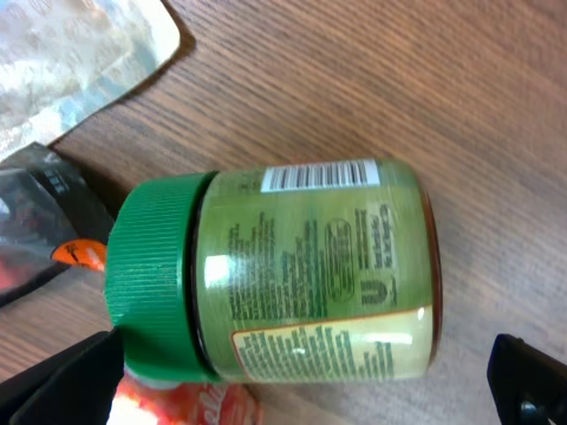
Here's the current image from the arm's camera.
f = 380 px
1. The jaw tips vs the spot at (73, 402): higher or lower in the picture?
higher
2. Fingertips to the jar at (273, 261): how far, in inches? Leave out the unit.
1.0
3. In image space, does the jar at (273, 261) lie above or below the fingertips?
above
